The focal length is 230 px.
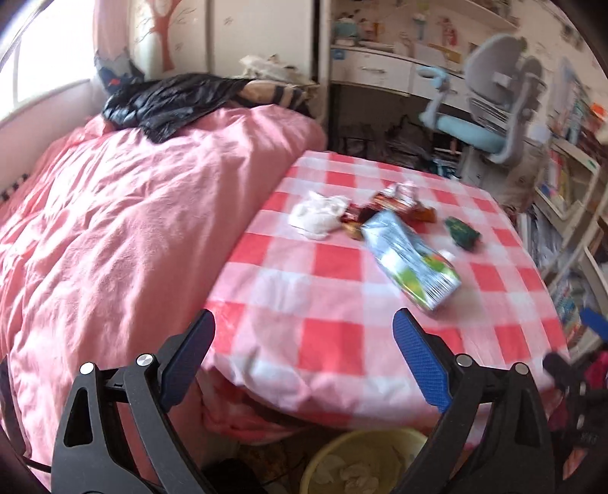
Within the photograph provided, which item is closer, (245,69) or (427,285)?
(427,285)

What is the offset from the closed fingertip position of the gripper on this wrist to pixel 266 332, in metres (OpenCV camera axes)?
(-0.031, 0.039, 0.062)

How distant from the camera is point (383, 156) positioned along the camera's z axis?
136.1cm

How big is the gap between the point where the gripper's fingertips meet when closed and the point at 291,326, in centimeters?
8.0

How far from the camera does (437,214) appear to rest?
1.181 feet

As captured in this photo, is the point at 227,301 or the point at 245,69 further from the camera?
the point at 245,69

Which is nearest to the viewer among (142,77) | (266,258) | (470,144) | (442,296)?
(442,296)

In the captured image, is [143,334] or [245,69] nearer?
[143,334]

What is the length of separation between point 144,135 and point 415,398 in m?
0.708

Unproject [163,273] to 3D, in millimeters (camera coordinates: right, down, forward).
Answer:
(-138, 26, 203)

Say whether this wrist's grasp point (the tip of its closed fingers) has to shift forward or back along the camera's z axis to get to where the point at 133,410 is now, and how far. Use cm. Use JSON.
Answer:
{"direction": "back", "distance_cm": 9.1}

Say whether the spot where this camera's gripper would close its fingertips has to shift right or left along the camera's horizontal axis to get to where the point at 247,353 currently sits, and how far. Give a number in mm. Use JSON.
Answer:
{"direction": "left", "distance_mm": 45}

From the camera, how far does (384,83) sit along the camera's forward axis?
2.940ft

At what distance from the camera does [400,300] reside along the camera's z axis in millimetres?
229

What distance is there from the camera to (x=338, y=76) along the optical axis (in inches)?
36.39

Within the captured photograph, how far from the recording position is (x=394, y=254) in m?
0.232

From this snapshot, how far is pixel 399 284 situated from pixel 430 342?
0.498 feet

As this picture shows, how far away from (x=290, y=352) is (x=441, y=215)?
34.2 centimetres

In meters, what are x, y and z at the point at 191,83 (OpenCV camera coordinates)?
(-0.424, -0.627, 0.660)

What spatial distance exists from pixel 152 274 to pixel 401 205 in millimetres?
322

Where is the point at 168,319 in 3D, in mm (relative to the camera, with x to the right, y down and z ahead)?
(-124, 67, 183)

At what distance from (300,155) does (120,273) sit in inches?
17.28

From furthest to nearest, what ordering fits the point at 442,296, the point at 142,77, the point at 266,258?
the point at 142,77 → the point at 266,258 → the point at 442,296

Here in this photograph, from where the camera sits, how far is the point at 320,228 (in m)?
0.311

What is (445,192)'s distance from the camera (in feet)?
1.389

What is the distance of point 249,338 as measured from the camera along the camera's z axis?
18.5 cm

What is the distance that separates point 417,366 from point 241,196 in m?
0.310
